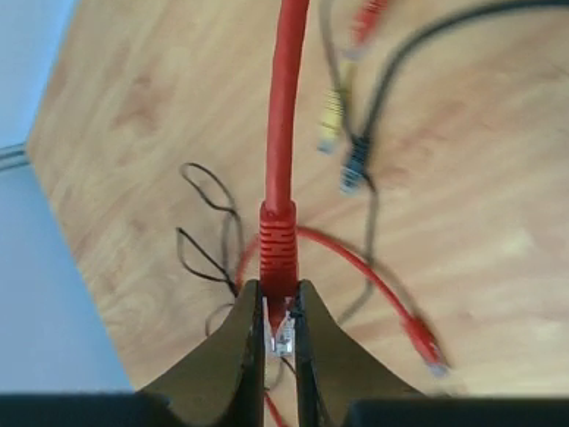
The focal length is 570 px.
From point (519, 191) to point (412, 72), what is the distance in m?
0.091

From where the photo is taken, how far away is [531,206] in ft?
0.980

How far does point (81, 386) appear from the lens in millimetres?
907

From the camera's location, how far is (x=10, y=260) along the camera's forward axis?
0.926m

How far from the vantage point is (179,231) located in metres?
0.612

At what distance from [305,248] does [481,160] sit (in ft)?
0.587

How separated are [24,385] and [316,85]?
72.0 cm

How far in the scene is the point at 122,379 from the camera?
0.945m

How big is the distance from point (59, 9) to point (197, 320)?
0.390 meters

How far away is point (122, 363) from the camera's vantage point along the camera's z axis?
2.930 feet

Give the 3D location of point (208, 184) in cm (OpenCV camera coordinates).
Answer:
(-7.1, -2.8, 53.7)

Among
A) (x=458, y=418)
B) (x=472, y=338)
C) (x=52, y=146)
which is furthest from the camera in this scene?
(x=52, y=146)

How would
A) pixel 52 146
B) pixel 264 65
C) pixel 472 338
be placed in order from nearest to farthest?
pixel 472 338
pixel 264 65
pixel 52 146

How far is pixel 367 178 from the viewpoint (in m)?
0.381

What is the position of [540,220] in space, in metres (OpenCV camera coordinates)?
(0.135, 0.004, 0.298)

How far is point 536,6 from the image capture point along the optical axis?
0.868 ft

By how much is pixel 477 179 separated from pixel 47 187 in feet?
2.522

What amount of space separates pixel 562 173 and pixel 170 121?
0.377 m

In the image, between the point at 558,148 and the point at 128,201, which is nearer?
the point at 558,148

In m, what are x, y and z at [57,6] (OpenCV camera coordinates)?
(-0.257, -0.235, 0.644)

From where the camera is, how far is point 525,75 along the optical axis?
28.0 cm

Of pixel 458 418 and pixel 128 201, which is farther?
pixel 128 201

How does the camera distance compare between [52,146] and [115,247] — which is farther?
[52,146]
